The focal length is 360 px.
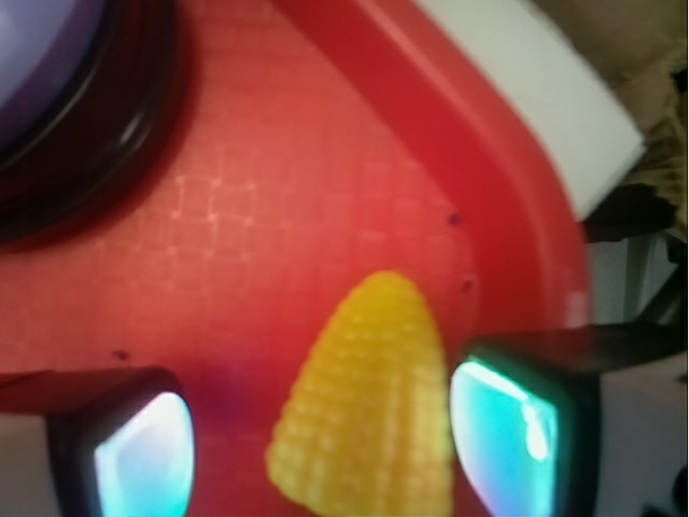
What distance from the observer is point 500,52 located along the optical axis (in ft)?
0.302

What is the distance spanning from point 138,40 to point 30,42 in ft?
0.067

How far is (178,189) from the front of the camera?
8.0 centimetres

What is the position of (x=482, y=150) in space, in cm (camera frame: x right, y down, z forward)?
(3.2, -2.3, 7.2)

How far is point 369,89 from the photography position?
8.2 centimetres

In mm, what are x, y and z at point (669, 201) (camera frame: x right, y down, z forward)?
(94, -17, 88)

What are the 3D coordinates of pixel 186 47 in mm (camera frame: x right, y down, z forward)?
(-34, -52, 82)

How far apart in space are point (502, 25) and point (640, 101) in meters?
0.047

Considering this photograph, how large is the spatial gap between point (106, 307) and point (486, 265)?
8.7cm

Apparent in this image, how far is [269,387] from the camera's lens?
7.9 centimetres

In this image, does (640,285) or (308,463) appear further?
(640,285)

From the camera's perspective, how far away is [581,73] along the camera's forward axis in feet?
0.311

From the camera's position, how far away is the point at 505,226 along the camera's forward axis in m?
0.075

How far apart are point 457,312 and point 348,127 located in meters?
0.051

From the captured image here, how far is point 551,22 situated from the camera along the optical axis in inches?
3.79

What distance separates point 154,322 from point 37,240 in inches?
1.27

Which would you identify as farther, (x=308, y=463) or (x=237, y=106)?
(x=237, y=106)

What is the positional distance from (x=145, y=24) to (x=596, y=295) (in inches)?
4.88

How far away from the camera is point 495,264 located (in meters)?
0.079

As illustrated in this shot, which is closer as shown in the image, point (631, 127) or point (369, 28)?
point (369, 28)

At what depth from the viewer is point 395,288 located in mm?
69
